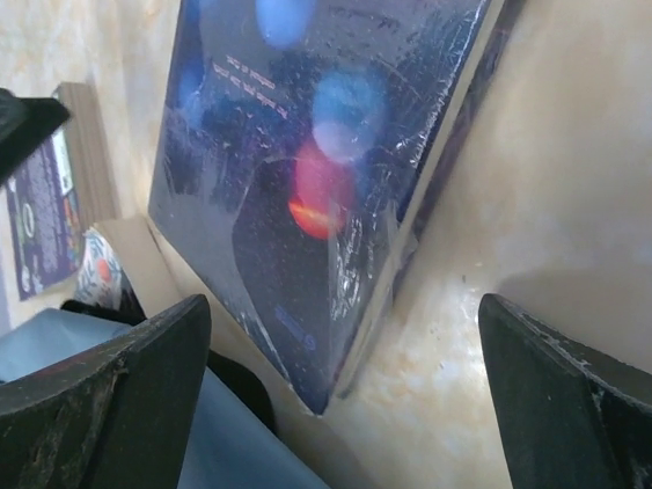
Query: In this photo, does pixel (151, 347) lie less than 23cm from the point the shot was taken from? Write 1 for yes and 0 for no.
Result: 1
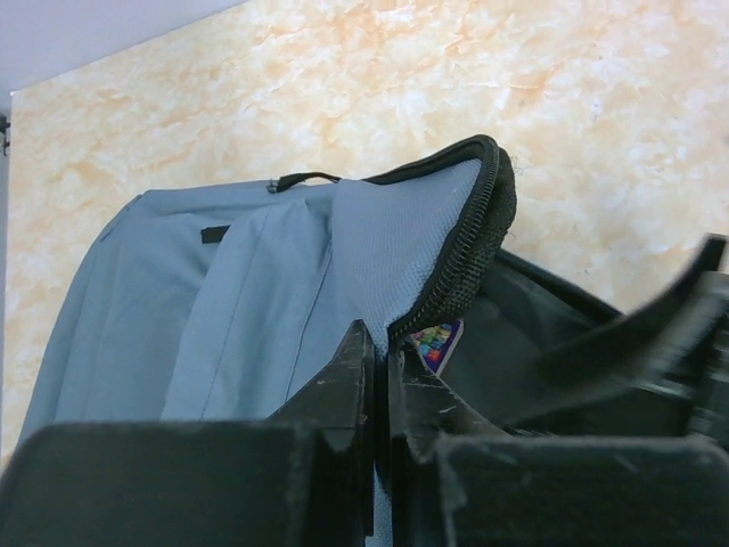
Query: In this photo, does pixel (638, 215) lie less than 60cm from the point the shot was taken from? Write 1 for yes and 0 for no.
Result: 1
